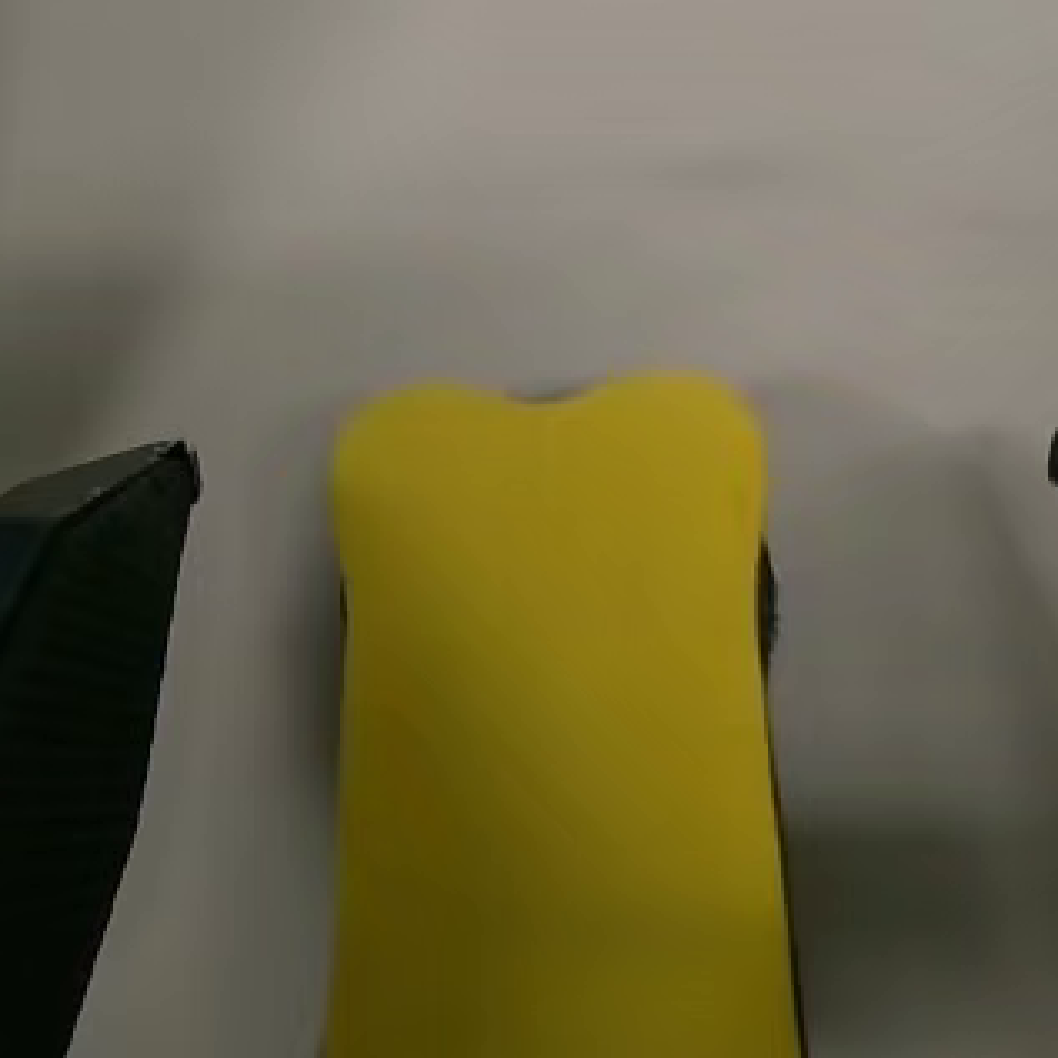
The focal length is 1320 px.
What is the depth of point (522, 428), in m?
0.102
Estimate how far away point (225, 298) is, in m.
0.120
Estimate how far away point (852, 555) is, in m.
0.110
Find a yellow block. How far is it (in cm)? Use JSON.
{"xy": [562, 989], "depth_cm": 8.0}
